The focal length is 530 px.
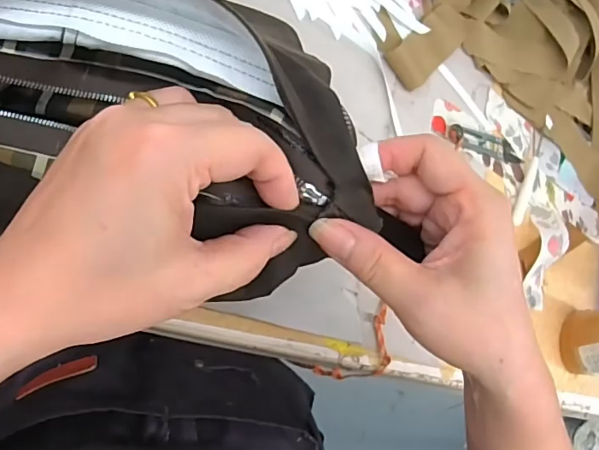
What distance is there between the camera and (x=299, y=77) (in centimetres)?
22.4

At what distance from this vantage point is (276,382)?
1.429ft

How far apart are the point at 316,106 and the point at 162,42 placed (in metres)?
0.069

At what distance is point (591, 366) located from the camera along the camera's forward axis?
46.1 cm

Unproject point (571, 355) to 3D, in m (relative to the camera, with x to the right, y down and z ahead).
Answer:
(0.287, 0.119, 0.485)

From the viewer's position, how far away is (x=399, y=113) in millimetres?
436

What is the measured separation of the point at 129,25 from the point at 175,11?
2.2cm

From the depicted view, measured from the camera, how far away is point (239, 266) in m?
0.198

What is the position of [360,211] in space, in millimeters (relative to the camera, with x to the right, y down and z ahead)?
(27, -6, 234)

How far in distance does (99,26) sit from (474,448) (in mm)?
289

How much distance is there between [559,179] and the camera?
533 millimetres

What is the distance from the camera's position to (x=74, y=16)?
0.191 metres

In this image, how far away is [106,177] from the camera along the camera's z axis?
15.5 centimetres

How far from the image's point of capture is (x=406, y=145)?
226 millimetres

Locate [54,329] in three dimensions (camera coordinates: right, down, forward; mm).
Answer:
(-79, 32, 155)

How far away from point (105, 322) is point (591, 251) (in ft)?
1.826

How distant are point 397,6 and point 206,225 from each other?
1.135 ft
